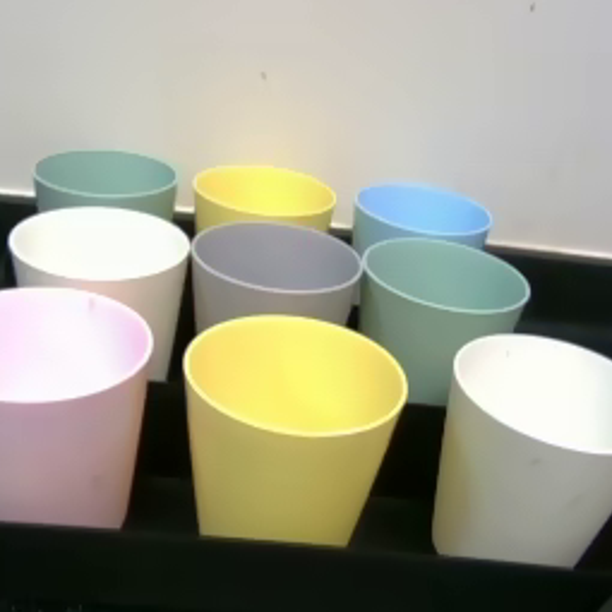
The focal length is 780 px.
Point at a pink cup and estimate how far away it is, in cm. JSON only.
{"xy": [37, 409], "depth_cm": 23.4}
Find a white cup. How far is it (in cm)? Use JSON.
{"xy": [550, 445], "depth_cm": 25.5}
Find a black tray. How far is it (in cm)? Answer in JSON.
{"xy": [267, 579], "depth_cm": 27.5}
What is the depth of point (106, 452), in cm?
26.5
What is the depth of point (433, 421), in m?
0.336
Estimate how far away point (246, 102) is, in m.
0.499
